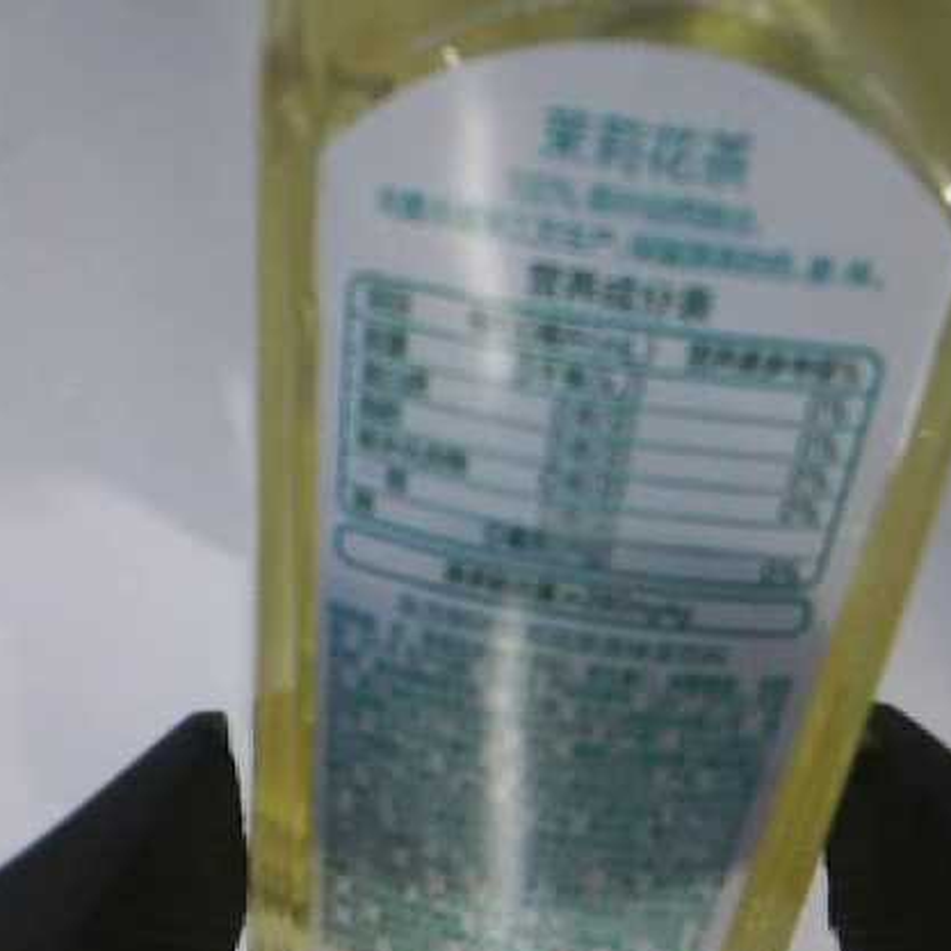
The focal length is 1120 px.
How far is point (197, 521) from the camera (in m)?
0.15
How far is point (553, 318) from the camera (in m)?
0.07
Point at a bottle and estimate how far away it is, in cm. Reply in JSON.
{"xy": [641, 279], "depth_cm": 7.2}
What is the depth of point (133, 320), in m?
0.14
